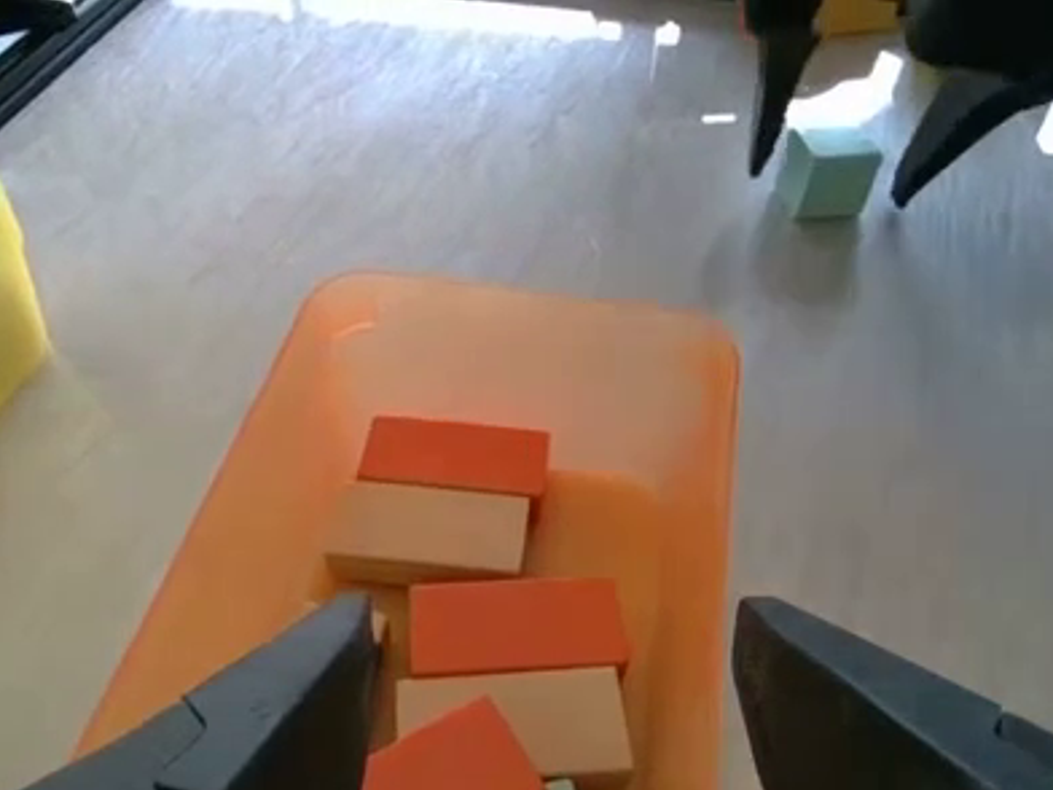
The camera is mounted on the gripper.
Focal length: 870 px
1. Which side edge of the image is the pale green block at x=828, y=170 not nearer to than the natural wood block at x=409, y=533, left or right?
left
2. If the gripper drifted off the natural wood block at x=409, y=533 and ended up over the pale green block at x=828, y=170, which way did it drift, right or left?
right
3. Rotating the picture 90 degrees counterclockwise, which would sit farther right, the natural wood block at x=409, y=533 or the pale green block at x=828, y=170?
the natural wood block
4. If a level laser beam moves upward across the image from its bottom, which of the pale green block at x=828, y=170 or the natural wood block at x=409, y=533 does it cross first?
the natural wood block
